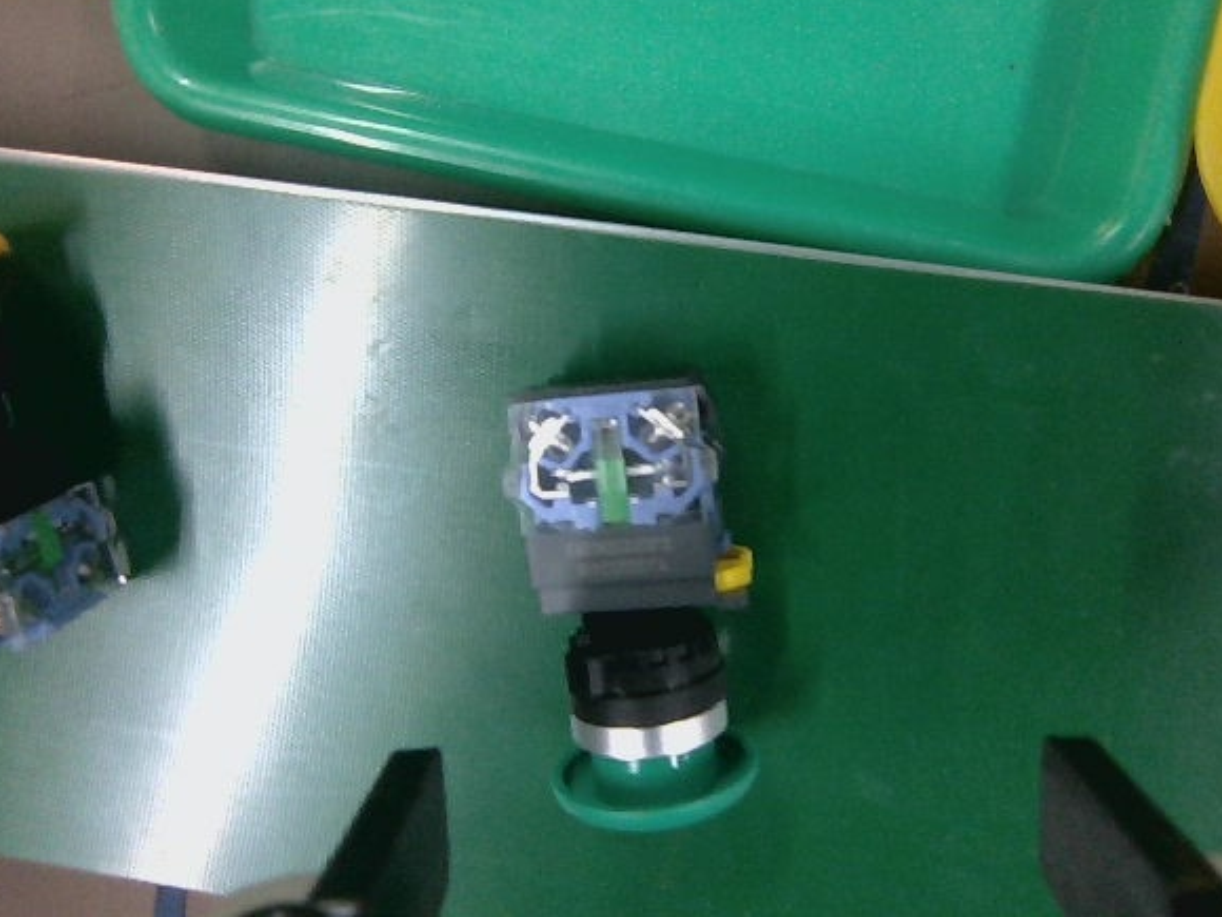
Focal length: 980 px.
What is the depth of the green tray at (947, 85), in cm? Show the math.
Actual size: about 24.0 cm
Edges: (154, 91), (1195, 91)
Size in pixels = 1195 - 154 = 1041 px
Distance from the camera = focal length * actual size / size in pixels = 980 * 24.0 / 1041 = 22.6 cm
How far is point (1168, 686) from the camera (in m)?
0.192
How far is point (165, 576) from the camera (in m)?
0.202
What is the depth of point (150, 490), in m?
0.199
